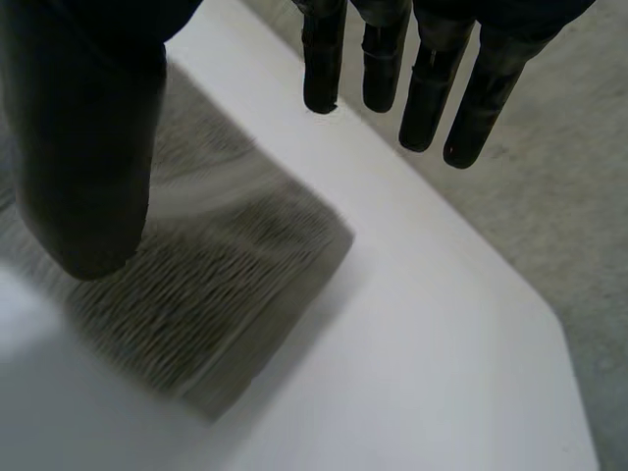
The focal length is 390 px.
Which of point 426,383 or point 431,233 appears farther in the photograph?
point 431,233

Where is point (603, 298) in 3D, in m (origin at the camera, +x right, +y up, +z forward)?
(0.428, -0.097, 0.559)

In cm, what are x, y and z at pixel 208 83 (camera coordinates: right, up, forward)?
(-9.3, 13.6, 35.3)

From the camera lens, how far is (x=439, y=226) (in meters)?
0.49

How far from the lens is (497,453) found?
0.26 meters

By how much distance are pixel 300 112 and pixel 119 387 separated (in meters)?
0.38

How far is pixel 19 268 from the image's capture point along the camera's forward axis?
0.14 meters

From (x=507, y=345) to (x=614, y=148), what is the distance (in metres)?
0.33

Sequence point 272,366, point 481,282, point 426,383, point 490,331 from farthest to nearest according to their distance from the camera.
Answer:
point 481,282, point 490,331, point 426,383, point 272,366

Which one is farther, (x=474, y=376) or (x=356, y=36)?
(x=356, y=36)

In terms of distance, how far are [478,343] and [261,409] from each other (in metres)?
0.24

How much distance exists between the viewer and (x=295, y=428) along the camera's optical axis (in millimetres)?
173

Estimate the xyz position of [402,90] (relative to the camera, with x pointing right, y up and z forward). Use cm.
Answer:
(14.2, 21.8, 59.3)

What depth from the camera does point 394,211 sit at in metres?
0.42

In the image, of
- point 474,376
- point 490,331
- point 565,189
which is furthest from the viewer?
point 565,189

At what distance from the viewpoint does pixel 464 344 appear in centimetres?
32.1

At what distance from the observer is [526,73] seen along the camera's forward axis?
1.701 feet

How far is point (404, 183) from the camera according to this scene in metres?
0.53

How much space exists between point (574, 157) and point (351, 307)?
0.46 metres

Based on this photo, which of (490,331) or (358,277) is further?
(490,331)

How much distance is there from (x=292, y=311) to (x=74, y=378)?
0.11 metres

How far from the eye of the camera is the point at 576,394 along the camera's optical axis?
424 millimetres

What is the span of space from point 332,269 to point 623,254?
0.50m
